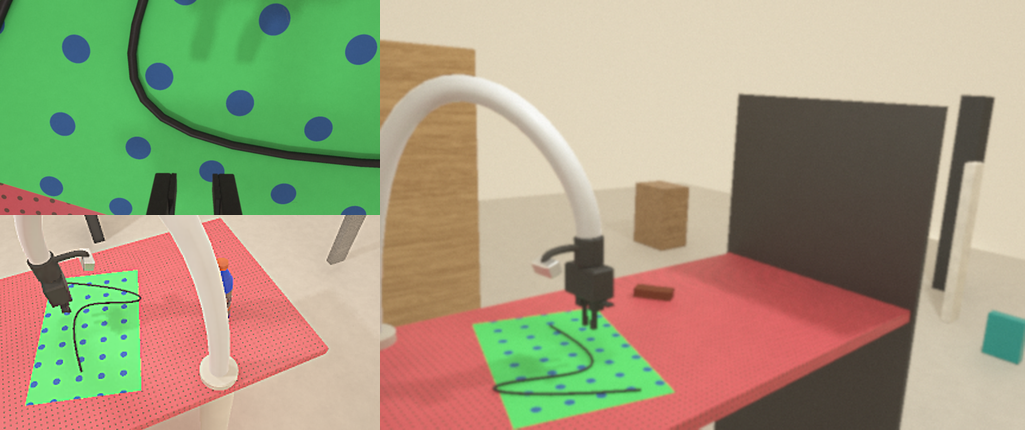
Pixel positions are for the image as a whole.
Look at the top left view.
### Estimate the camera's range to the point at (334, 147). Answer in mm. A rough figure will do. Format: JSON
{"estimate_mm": 191}

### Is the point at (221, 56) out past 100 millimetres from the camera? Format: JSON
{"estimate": true}

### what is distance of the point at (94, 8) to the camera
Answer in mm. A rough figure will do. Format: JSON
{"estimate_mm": 170}

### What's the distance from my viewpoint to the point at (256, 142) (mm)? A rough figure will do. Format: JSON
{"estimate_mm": 194}

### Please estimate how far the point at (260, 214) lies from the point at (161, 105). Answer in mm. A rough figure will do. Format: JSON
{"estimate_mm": 106}

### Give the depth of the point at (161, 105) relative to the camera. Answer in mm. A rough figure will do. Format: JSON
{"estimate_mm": 189}

